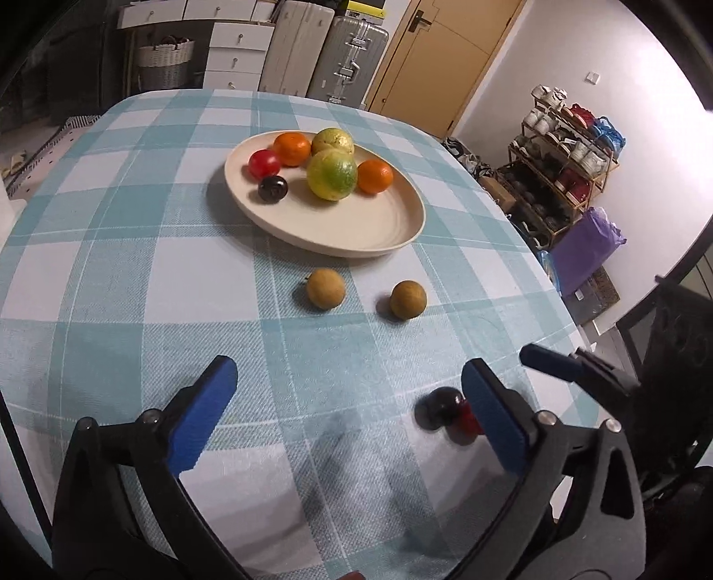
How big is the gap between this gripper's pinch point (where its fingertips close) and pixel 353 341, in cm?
7.5

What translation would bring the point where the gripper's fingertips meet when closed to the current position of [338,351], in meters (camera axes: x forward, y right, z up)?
(0.064, -0.008, -0.017)

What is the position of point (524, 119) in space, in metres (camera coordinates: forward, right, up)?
(1.479, 1.312, 1.202)

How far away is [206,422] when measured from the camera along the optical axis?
83 millimetres

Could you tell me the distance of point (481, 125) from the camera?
90.38 inches

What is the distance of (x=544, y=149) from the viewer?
1.53 m

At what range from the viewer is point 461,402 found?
17.3cm

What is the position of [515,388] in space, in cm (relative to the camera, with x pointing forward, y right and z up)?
(23.0, 17.2, -11.2)

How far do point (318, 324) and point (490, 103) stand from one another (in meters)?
3.07

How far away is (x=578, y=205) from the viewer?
126.7cm

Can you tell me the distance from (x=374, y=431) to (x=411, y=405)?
3.7 cm

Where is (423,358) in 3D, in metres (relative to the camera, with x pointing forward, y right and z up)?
(0.217, 0.061, -0.066)

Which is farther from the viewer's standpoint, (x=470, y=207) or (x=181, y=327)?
(x=470, y=207)

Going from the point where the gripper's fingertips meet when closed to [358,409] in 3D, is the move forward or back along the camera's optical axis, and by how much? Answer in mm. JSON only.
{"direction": "forward", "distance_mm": 41}

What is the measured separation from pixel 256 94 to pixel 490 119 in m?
2.66

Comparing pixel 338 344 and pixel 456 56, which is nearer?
pixel 338 344

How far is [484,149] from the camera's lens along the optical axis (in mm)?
2306

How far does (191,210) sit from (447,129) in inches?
122.61

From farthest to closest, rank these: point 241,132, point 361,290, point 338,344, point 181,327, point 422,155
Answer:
point 422,155 → point 241,132 → point 361,290 → point 338,344 → point 181,327

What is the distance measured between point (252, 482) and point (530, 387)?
0.28m

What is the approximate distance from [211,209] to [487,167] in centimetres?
245.5

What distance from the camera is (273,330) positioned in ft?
0.61

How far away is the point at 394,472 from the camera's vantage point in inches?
5.86

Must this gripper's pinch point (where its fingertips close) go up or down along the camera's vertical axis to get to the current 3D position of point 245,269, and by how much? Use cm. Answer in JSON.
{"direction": "up", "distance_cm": 4.3}

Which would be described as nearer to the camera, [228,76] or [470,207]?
[470,207]

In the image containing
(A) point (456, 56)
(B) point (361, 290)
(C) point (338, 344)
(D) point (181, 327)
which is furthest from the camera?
(A) point (456, 56)

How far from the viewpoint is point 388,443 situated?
0.16 metres
